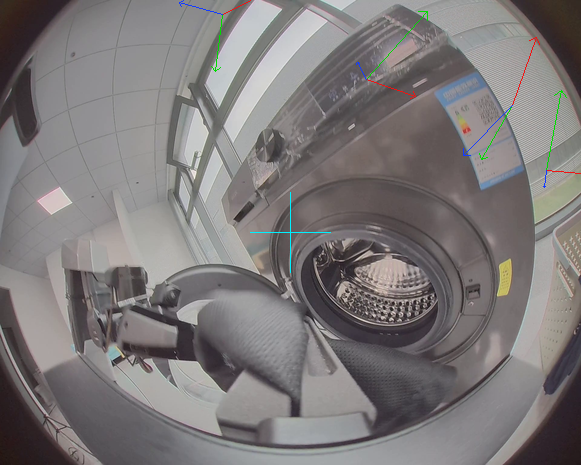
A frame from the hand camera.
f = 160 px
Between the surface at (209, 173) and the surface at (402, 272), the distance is 2.356 m.
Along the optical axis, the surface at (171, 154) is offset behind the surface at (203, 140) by 0.409 m.
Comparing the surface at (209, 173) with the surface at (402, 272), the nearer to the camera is the surface at (402, 272).
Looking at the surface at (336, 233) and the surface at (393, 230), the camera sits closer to the surface at (393, 230).
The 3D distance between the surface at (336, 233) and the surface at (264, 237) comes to 0.191 m.
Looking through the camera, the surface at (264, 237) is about 0.377 m away.
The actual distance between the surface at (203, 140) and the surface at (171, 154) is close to 1.012 m.
